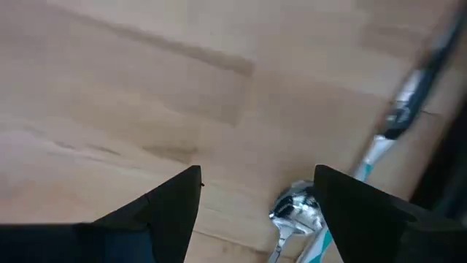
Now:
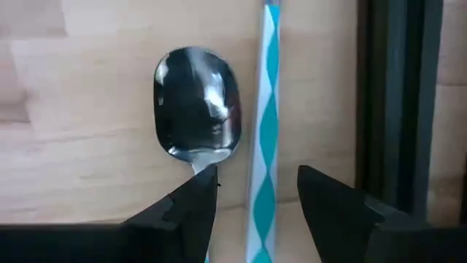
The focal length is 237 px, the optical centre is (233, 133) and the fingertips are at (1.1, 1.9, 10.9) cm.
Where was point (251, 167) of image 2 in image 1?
[309, 248]
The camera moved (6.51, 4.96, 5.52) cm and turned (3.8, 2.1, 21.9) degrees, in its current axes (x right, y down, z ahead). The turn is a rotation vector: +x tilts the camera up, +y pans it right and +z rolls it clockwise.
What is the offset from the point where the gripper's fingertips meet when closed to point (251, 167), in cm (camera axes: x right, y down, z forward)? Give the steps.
Match in image 1: (309, 248)
Lens distortion: small
With the camera's turn undone = (309, 248) rotated by (-3.8, -2.1, -21.9) degrees = (343, 230)
Shift in x = 343 − 251 = 92 px
Pixels from centre = 343 − 233 = 110 px
Depth = (focal length × move right − pixels from centre × move ahead) ÷ shift = (237 × 6.51 − 110 × 5.52) ÷ 92 = (1542.87 − 607.2) ÷ 92 = 935.67 ÷ 92 = 10.2 cm
Right of the camera = (x − centre x) × depth ÷ focal length = (251 − 233) × 10.2 ÷ 237 = 0.8 cm
Down from the camera = (y − centre y) × depth ÷ focal length = (167 − 133) × 10.2 ÷ 237 = 1.5 cm
From the fingertips = (right, down, depth) − fingertips = (0.8, 1.5, 10.2) − (1.1, 1.9, 10.9) = (-0.3, -0.4, -0.7) cm
Between the fingers? yes
